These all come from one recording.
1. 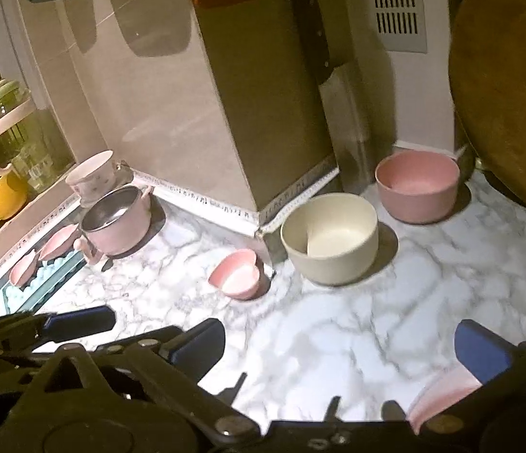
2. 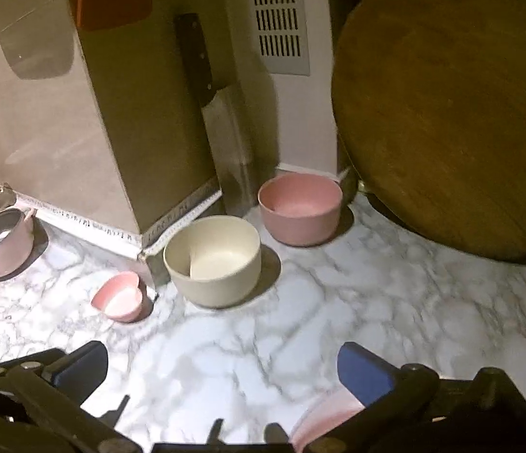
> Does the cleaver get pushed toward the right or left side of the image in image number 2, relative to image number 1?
left
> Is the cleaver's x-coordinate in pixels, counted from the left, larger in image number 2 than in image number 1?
no
